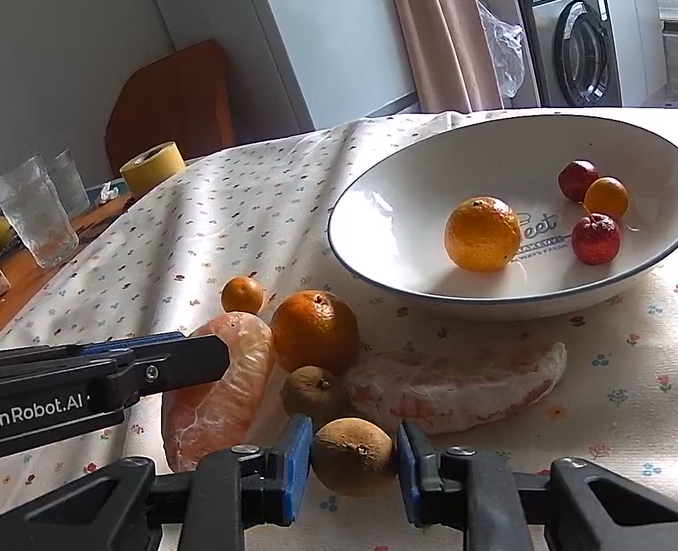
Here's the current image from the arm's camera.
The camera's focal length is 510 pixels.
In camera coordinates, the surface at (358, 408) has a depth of 7.8 in.
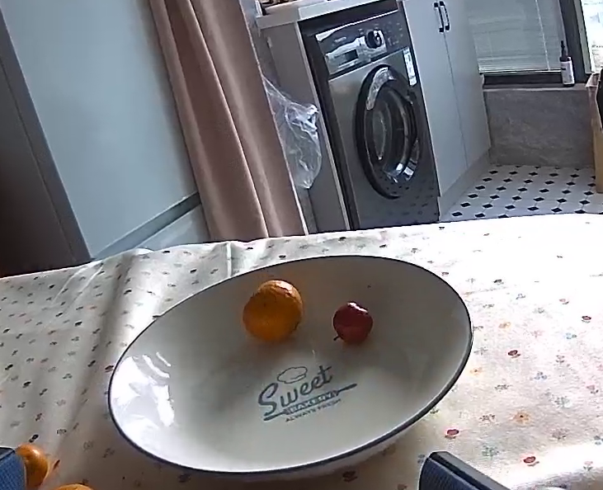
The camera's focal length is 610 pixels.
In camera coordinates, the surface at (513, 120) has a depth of 104.6 in.
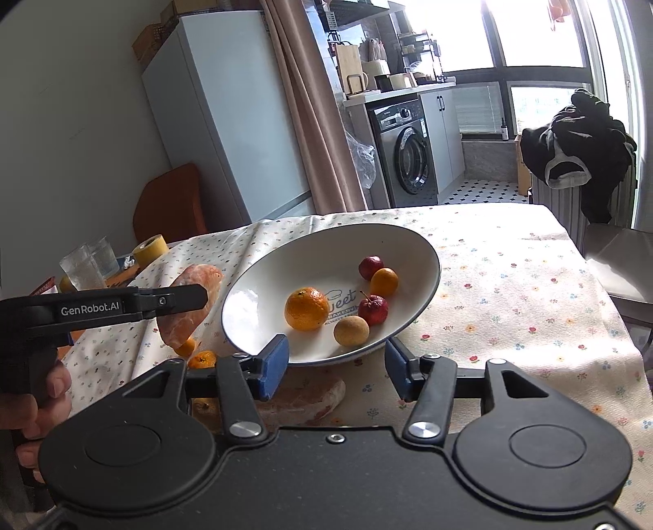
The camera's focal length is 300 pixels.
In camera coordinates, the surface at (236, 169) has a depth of 39.1 in.
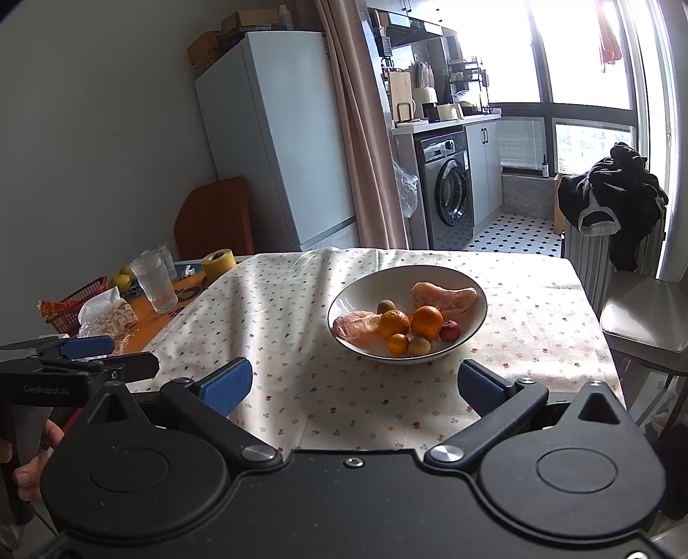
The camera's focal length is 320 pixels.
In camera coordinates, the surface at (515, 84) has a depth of 82.1 in.
